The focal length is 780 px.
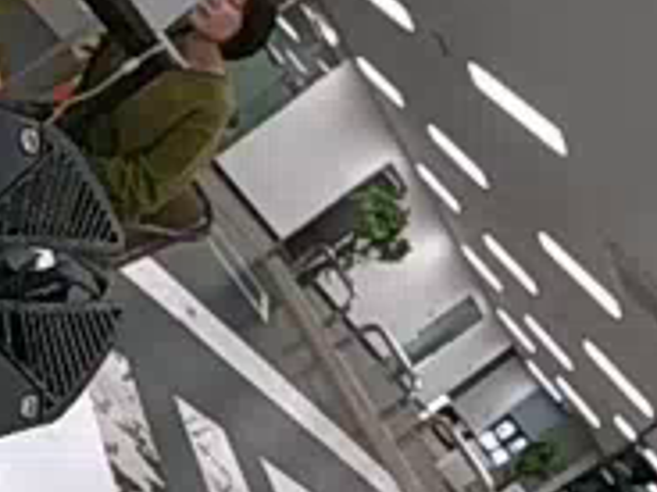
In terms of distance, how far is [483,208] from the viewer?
7.801 meters

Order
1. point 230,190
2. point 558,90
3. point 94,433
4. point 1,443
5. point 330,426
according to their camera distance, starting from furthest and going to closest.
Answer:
point 230,190 → point 330,426 → point 558,90 → point 94,433 → point 1,443

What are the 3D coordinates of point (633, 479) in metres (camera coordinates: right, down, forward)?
(2.596, 1.991, 6.401)

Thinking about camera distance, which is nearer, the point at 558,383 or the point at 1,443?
the point at 1,443

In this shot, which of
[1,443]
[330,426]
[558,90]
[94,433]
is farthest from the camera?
[330,426]

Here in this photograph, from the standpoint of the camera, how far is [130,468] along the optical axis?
253.7 cm

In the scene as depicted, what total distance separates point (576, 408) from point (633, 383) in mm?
631

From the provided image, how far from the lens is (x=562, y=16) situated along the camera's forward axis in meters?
4.274

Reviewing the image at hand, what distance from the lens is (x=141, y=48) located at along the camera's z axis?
5.018 ft

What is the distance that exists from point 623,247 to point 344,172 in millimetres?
2826

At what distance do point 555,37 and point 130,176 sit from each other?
3311 mm

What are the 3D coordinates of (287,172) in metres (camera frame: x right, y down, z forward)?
(-0.384, -0.699, 7.517)

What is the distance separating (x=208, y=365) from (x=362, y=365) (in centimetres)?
372.9

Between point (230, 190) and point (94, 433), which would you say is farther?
point (230, 190)

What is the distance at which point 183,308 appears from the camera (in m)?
4.662

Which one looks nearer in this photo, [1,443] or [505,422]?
[1,443]

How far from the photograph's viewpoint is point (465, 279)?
7833 mm

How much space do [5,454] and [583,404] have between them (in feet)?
25.971

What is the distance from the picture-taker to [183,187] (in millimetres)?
2096

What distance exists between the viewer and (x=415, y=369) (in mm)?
7803

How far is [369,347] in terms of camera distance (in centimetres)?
783.2

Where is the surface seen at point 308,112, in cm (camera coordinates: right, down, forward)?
(-17.8, -128.1, 750.4)

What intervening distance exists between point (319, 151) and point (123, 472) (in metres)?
5.337
